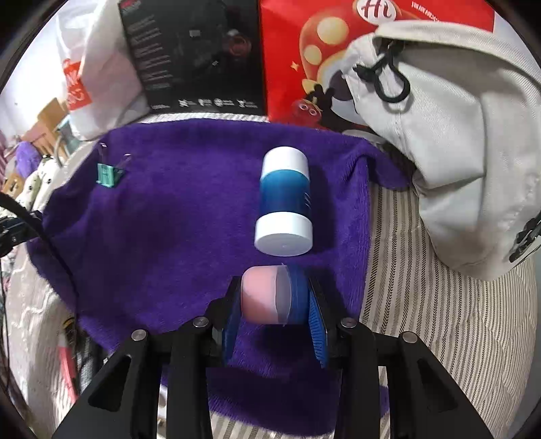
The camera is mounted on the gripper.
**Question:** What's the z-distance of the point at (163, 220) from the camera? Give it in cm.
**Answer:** Approximately 16.1 centimetres

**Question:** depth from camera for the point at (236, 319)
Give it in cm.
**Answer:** Approximately 8.9 centimetres

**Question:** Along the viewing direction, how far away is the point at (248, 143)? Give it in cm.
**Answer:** Approximately 17.8 centimetres

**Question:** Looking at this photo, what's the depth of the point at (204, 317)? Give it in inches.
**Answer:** Approximately 3.1 inches

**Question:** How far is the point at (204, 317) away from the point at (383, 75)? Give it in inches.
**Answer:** Approximately 6.4 inches

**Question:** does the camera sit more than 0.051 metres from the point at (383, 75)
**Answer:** Yes

